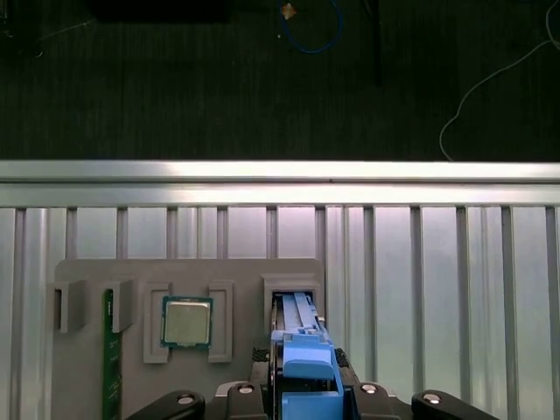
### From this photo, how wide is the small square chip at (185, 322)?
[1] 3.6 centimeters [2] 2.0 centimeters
[1]

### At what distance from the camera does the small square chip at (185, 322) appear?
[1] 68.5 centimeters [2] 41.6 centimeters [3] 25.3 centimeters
[3]

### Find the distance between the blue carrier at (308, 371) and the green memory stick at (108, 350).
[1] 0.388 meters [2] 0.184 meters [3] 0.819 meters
[2]

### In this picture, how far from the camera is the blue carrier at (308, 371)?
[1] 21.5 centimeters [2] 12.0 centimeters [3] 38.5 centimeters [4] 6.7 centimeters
[2]

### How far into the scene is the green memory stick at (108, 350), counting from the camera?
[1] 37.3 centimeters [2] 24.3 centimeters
[2]

